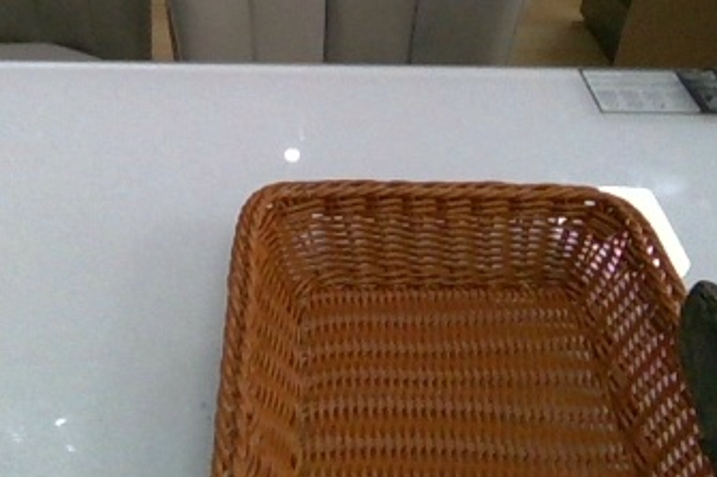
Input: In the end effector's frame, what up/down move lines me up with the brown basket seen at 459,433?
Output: Go 31.3 centimeters down.
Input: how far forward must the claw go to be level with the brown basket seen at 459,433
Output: Something like 23.8 centimeters.
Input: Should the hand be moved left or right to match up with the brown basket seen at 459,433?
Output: Right!
